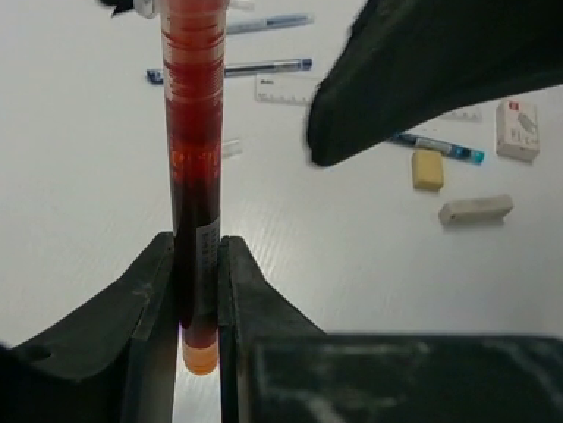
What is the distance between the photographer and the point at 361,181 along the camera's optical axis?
0.478m

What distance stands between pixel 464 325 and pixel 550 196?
0.154m

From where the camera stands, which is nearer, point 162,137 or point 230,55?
point 162,137

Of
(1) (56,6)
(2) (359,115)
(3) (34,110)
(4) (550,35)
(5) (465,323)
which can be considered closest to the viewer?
(2) (359,115)

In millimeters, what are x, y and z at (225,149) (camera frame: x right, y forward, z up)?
(-47, 471, 52)

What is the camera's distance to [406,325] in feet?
1.372

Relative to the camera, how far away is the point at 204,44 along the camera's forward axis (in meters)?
0.087

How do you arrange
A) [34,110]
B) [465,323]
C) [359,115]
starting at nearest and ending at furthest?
[359,115]
[465,323]
[34,110]

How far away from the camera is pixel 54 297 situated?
1.254 feet

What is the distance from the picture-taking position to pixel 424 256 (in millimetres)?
451

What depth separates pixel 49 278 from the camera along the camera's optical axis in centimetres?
38.8

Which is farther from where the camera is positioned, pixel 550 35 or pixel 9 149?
pixel 9 149

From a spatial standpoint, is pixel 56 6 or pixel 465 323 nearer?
pixel 465 323

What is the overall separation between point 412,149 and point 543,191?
113 mm

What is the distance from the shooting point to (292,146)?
0.485 m

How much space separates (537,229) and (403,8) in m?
0.450

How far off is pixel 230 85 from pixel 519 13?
17.00 inches

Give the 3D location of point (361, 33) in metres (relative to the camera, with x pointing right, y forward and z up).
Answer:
(0.011, 0.077, 0.024)

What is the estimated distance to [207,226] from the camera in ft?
0.372

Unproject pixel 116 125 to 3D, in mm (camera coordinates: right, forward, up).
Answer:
(-138, 465, 72)

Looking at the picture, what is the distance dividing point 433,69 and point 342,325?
341 millimetres

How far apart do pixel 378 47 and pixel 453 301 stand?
386 mm

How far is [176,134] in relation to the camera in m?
0.097
